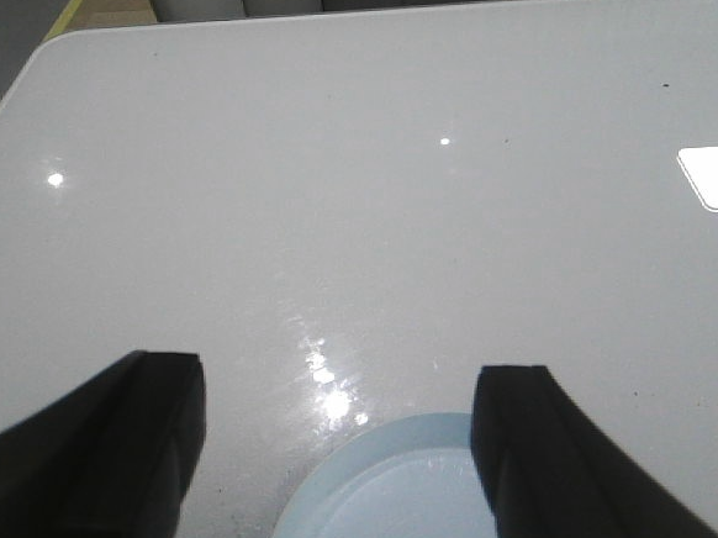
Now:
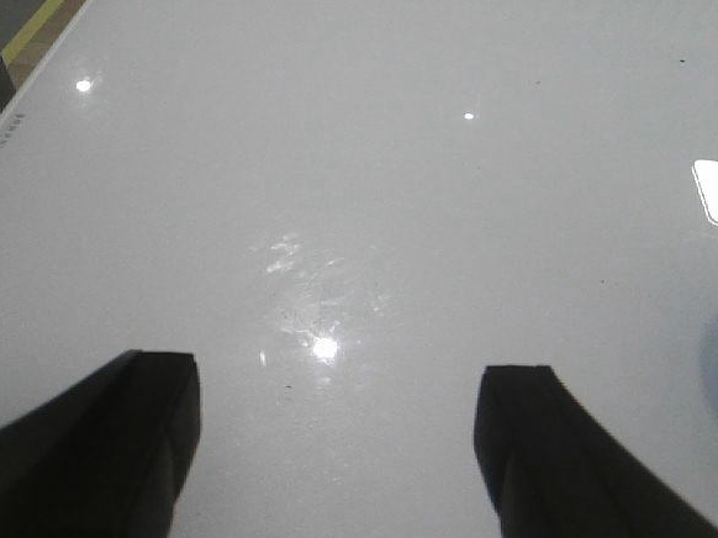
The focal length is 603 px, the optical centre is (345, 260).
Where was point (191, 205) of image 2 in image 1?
hidden
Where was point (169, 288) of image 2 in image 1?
hidden
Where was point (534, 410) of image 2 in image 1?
on the gripper
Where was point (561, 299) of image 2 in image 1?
hidden
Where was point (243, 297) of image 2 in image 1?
hidden
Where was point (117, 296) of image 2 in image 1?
hidden
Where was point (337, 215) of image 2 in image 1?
[288, 355]
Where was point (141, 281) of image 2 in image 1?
hidden
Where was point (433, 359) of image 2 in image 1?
out of view
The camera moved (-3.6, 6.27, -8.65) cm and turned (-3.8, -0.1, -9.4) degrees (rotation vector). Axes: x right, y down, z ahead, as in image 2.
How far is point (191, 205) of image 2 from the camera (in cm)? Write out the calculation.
Same point in image 1: hidden, so can't triangulate
Depth ≈ 46.8 cm
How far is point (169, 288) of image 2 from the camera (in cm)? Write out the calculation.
Same point in image 1: hidden, so can't triangulate
Depth ≈ 41.8 cm
